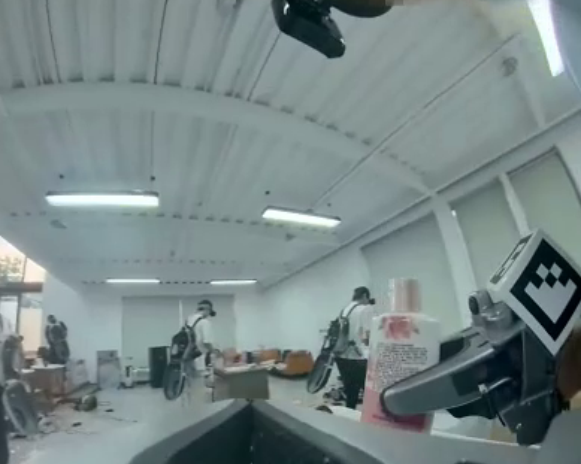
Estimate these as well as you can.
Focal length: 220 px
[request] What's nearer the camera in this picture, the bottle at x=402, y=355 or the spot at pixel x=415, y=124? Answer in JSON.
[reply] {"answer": "bottle at x=402, y=355"}
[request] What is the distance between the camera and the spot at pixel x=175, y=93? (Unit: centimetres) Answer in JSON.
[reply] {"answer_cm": 158.3}
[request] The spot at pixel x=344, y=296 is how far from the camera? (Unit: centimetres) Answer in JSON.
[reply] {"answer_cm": 459.5}
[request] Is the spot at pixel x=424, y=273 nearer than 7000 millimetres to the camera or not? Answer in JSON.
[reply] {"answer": true}
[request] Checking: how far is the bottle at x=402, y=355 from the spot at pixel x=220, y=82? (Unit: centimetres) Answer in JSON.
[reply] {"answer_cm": 212.2}
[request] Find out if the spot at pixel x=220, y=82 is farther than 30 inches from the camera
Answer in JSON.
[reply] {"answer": true}
